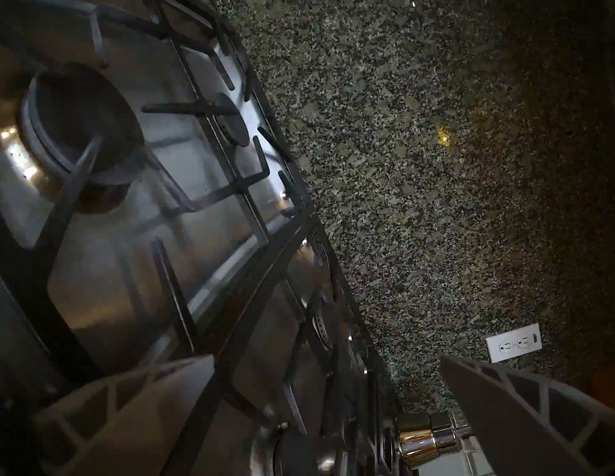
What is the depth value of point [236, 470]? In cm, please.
The depth is 18.3cm.
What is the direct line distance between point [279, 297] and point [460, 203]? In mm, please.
Best guess: 412mm.
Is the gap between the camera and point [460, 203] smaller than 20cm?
No
